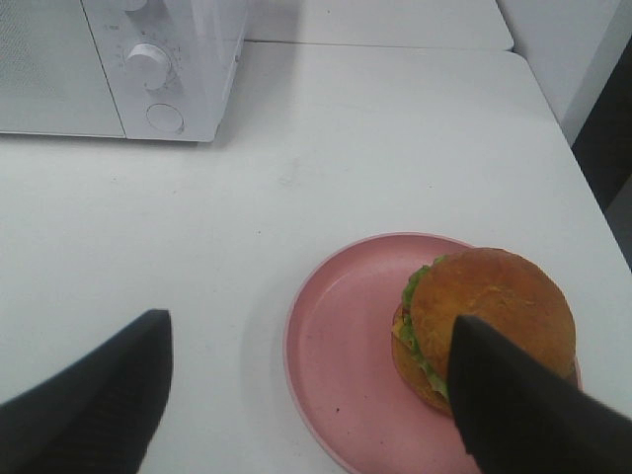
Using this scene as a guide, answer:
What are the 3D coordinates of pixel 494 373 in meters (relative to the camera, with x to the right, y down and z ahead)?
(0.035, 0.031, 0.098)

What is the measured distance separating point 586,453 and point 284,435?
0.985 ft

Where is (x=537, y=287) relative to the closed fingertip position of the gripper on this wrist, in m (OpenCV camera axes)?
(0.136, 0.012, 0.187)

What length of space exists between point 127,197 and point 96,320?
0.439 ft

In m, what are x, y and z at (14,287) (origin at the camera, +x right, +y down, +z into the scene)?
(-0.251, 0.058, 0.415)

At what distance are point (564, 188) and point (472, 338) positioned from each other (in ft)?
1.491

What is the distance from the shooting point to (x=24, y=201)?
1.566 ft

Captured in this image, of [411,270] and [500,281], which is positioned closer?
[500,281]

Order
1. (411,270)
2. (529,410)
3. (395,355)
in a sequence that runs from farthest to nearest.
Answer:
1. (411,270)
2. (395,355)
3. (529,410)

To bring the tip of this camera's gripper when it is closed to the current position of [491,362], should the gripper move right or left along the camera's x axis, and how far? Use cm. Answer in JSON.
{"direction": "right", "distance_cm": 3.5}

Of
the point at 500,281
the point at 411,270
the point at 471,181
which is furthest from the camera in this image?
the point at 471,181

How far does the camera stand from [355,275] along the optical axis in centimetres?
42.2

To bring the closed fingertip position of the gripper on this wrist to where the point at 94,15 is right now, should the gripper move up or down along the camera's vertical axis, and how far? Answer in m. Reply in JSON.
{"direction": "up", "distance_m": 0.199}

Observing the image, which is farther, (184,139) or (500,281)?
(184,139)

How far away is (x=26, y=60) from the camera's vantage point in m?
0.445

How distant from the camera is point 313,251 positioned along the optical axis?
443mm

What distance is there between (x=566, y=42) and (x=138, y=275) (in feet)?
1.688

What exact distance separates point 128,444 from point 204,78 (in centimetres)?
41.0

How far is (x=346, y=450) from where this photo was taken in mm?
332

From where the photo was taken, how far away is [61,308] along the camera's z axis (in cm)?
40.3

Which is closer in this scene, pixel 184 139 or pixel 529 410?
pixel 529 410

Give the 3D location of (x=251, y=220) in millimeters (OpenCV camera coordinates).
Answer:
(-62, 2, 466)

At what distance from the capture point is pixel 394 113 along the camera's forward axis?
0.579 m

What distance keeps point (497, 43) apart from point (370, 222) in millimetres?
380

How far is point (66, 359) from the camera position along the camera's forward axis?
1.224ft

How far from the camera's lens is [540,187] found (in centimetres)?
50.3

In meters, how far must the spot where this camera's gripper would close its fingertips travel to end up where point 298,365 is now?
0.262
